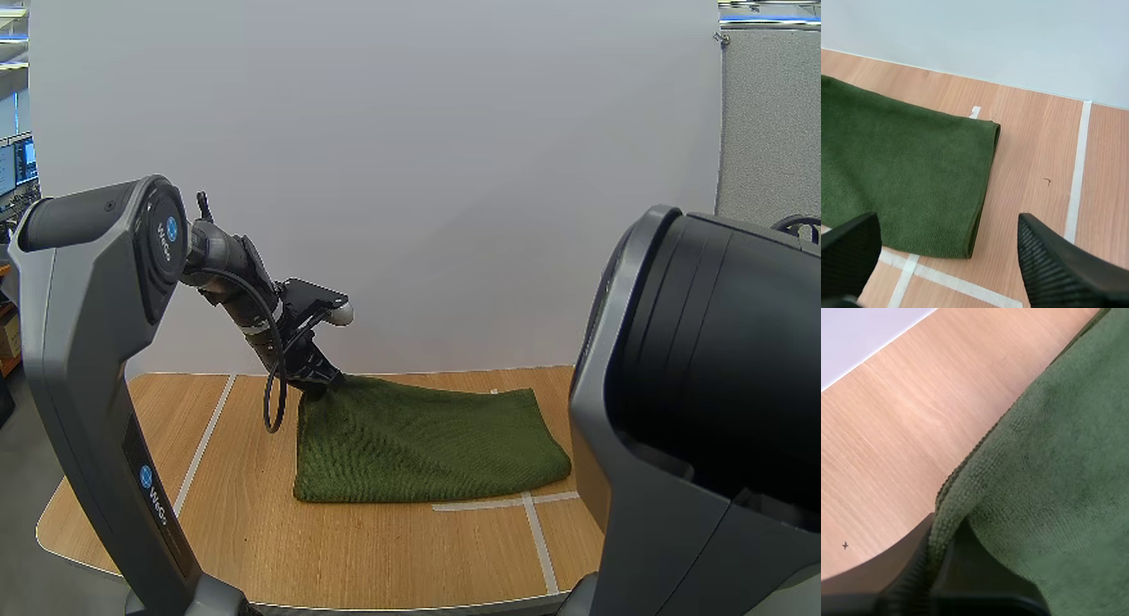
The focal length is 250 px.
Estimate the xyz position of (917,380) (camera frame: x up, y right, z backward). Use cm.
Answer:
(6.9, -4.9, -21.0)

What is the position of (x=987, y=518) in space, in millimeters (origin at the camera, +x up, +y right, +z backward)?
(-40, 8, -177)

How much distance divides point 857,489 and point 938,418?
8.5 cm

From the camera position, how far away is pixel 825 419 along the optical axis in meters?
0.204

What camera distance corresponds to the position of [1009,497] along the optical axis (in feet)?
0.592

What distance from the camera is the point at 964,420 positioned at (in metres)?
0.205

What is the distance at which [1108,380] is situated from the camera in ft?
0.650

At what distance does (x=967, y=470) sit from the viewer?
0.406 ft

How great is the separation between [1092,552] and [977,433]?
0.408 ft

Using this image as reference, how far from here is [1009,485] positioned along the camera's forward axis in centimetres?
18.0

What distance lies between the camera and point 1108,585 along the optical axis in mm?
181

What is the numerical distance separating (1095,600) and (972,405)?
175 mm

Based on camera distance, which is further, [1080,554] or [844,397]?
[844,397]

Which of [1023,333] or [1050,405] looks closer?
[1050,405]

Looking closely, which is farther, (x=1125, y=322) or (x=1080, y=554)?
(x=1125, y=322)

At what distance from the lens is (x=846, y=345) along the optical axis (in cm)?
20.9

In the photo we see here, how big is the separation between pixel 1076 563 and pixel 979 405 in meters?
0.142

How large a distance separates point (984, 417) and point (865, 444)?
9.9 centimetres

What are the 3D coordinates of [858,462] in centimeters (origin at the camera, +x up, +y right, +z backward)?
(0.0, -9.3, -19.9)

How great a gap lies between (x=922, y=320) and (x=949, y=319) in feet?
0.076

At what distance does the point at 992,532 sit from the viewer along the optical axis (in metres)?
0.178
